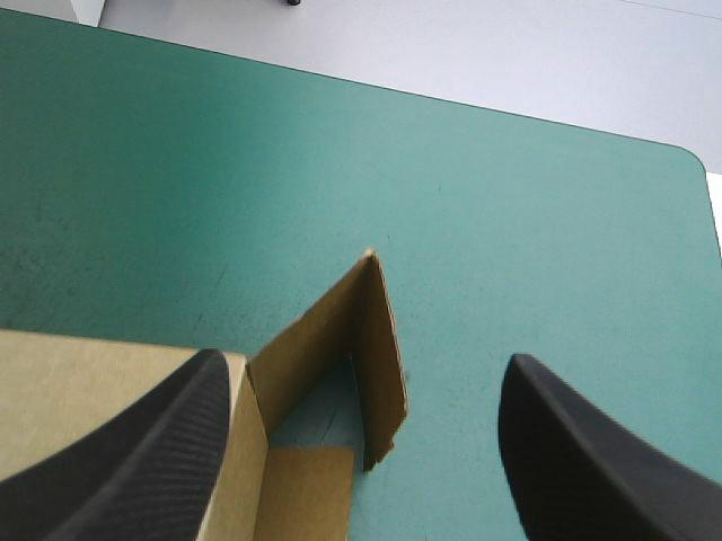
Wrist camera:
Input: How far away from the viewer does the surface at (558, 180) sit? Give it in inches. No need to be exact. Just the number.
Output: 25
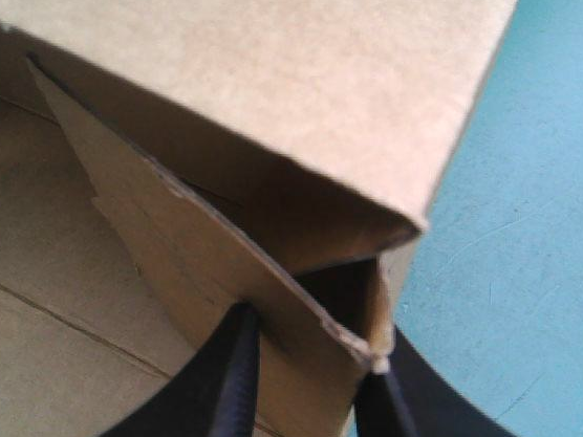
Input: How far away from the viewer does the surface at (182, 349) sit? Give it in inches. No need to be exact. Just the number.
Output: 10
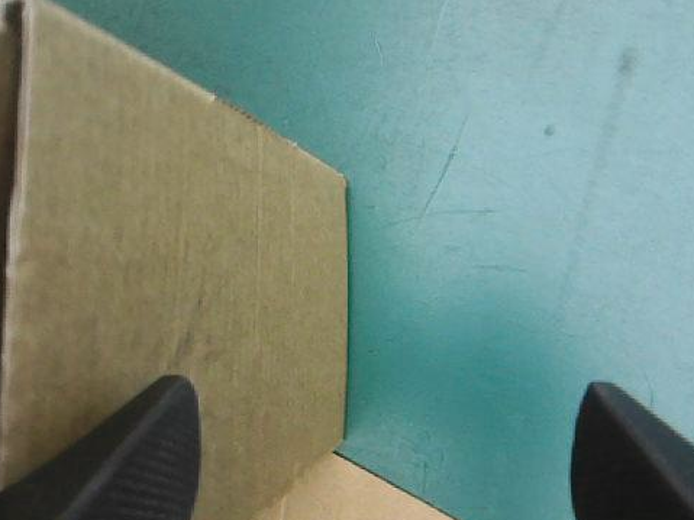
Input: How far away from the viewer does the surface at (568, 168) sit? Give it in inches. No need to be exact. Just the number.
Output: 10
